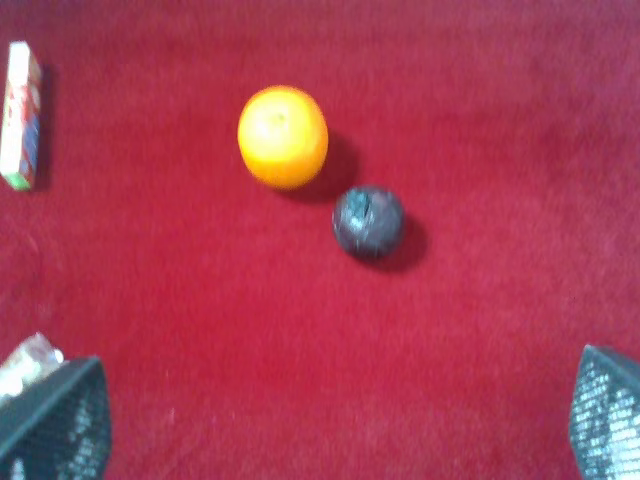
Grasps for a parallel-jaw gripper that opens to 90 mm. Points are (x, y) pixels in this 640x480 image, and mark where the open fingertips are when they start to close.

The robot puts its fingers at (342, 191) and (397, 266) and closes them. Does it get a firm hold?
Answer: Yes

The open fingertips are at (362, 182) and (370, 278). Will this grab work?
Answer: Yes

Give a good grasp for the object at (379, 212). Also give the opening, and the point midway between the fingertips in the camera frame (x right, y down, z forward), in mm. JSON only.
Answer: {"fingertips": [[319, 220], [415, 236]], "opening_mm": 79, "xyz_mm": [36, -10, 490]}

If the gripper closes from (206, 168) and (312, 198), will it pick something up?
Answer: No

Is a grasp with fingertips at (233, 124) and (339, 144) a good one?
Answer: Yes

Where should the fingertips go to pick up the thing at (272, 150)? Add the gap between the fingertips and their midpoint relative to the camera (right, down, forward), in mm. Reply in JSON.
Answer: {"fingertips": [[229, 148], [338, 135]], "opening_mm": 90, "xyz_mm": [-31, -81, 497]}

